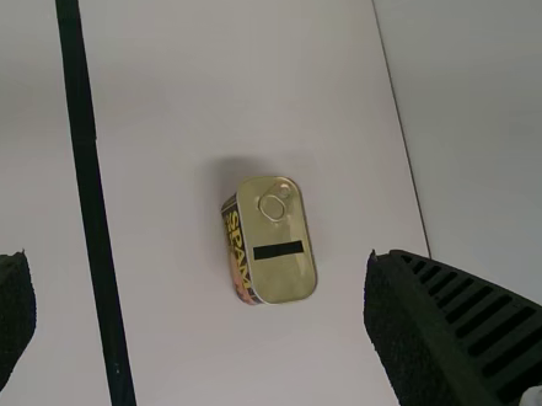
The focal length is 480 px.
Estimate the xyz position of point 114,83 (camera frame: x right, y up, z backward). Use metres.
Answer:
(-0.131, 0.100, -0.403)

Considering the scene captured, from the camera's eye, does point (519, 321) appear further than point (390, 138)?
No

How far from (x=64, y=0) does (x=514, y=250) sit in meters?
0.426

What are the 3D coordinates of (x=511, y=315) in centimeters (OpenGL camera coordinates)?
(4.1, -1.9, -8.4)

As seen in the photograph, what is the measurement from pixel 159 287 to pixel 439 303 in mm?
312

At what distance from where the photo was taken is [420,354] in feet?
0.276

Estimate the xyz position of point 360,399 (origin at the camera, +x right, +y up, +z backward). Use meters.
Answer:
(0.079, -0.173, -0.421)

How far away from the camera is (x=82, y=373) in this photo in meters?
0.340

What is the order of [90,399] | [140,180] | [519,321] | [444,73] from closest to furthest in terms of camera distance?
[519,321], [90,399], [140,180], [444,73]

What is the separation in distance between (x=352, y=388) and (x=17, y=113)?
0.359 meters

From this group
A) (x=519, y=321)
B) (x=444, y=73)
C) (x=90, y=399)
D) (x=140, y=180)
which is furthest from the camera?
(x=444, y=73)

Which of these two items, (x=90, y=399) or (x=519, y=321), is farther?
(x=90, y=399)

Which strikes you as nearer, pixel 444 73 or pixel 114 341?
pixel 114 341

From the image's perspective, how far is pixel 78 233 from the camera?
1.190 ft

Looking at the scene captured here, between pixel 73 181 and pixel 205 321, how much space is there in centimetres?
15.3

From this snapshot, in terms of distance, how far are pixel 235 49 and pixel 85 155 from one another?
0.172 m

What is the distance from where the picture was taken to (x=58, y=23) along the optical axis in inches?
15.59

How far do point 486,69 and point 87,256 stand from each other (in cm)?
35.4

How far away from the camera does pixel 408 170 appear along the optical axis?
0.501 meters

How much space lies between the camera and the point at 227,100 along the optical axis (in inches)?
17.33

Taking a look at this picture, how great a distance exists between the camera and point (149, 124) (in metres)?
0.406

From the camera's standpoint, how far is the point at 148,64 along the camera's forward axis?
1.373 feet

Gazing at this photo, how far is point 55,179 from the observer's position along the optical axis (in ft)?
1.200
